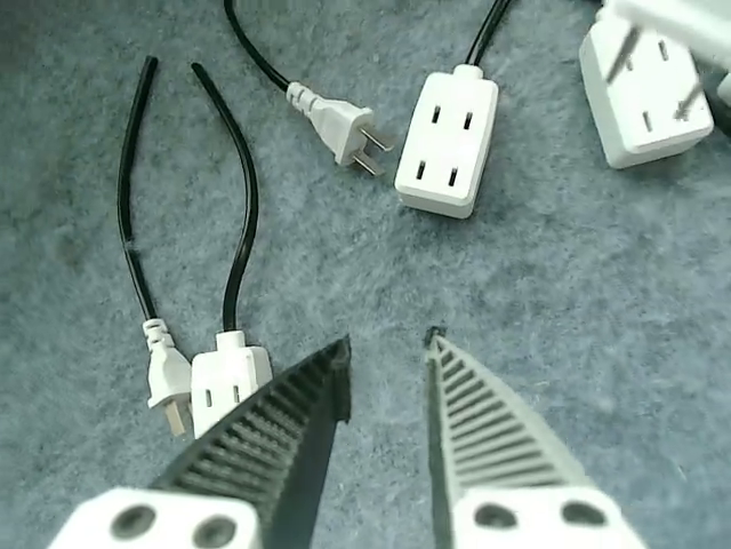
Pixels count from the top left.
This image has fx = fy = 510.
Estimate, in the real 3D scene, the distance from the four-socket block at [448, 140] to the point at [533, 243].
5.1 centimeters
What distance separates the four-socket block at [448, 140] from the camera?
18.7 centimeters
depth from camera for the small outlet at [230, 383]
20.3 centimeters
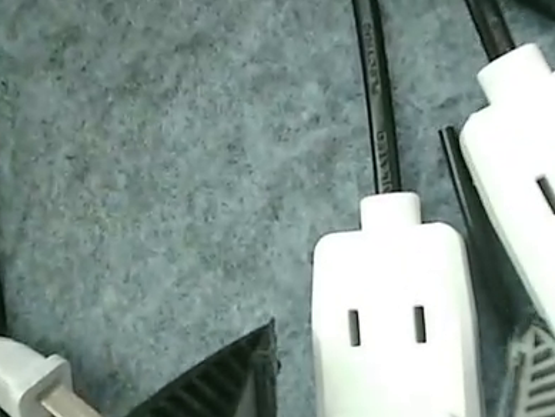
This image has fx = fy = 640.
Estimate, in the real 3D scene, the distance from the slim socket at [388, 330] to the loose plug at [24, 387].
7.9 centimeters
What distance separates the point at [64, 69] from the camera?
16.2 centimeters
depth from camera for the loose plug at [24, 387]
13.7 centimeters
